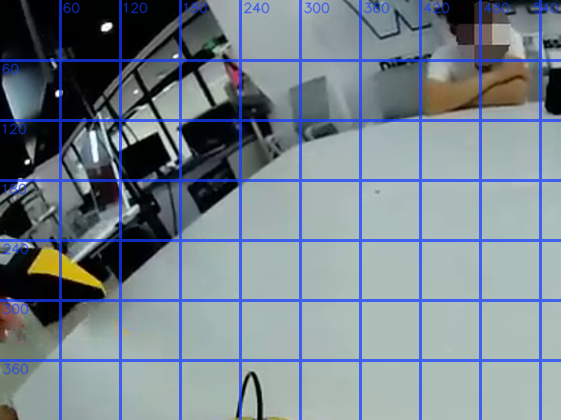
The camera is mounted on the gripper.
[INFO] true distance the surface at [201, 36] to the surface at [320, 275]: 3.81 meters
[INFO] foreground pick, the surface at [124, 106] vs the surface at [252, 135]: The surface at [252, 135]
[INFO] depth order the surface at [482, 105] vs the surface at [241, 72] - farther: The surface at [241, 72]
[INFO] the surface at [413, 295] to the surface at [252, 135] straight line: 2.58 meters
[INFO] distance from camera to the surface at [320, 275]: 0.35 meters
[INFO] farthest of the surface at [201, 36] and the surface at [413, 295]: The surface at [201, 36]
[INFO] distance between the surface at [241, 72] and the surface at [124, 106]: 2.62 meters
